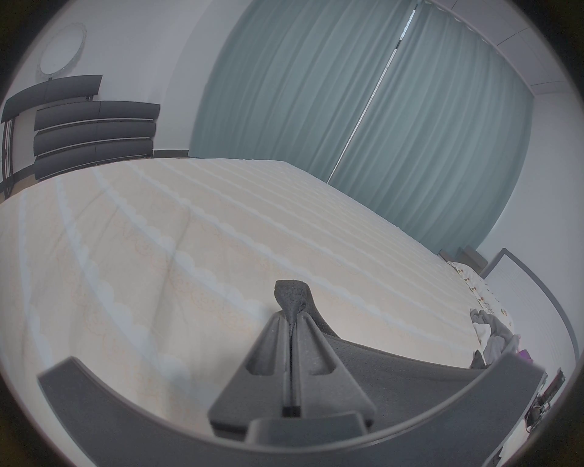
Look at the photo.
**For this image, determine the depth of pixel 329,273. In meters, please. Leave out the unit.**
0.222

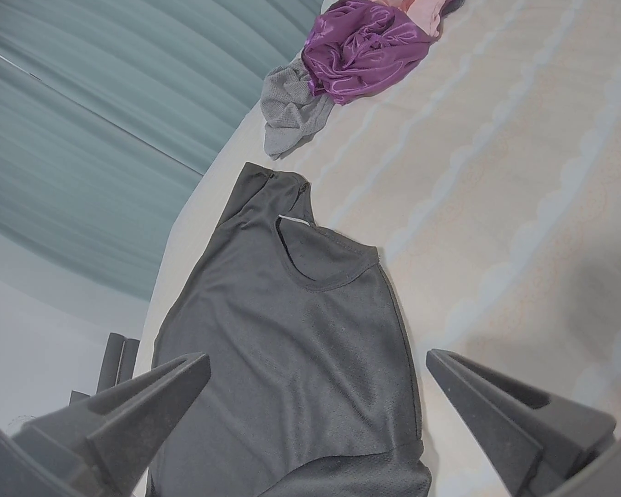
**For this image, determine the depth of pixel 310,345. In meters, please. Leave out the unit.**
0.192

